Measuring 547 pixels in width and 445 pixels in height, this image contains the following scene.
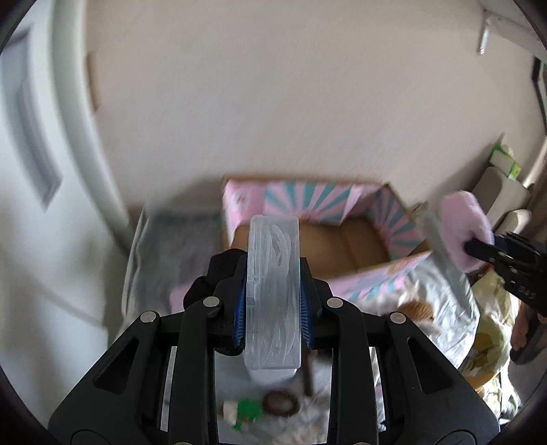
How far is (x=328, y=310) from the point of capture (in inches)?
2.89

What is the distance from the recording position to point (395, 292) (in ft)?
1.111

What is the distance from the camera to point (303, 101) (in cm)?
26.5

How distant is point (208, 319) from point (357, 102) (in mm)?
343

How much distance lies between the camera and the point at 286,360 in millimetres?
81

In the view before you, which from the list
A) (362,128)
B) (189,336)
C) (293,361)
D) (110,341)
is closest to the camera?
(189,336)

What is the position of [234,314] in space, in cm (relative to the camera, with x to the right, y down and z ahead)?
(-1.4, 3.4, 7.2)

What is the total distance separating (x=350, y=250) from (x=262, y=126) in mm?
281

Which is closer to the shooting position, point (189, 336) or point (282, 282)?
point (189, 336)

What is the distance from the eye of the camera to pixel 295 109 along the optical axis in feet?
0.898

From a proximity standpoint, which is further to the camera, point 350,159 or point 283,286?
point 350,159

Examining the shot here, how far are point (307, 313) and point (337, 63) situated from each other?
308 millimetres

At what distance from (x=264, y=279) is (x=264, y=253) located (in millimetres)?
14

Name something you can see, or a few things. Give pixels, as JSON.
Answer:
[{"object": "brown hair tie", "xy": [281, 405]}, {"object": "brown plush", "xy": [418, 309]}, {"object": "clear plastic case", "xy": [273, 287]}, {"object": "green toy", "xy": [247, 409]}]

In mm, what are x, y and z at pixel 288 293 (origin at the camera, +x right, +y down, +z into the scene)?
(8, 34, 98)

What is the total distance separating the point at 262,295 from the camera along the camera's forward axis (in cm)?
9.7

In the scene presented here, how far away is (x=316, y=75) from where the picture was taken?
23.7 centimetres

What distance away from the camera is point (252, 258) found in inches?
4.23
